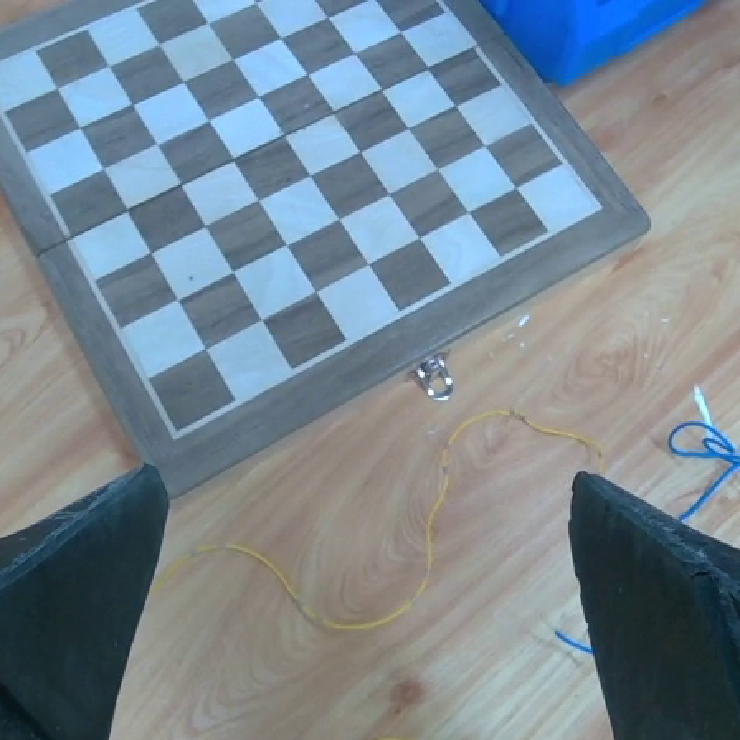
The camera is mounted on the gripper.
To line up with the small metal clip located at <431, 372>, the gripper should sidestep right.
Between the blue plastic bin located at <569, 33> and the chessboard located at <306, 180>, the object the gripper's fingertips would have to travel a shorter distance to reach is the chessboard.
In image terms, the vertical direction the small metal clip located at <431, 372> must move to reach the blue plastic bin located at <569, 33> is up.
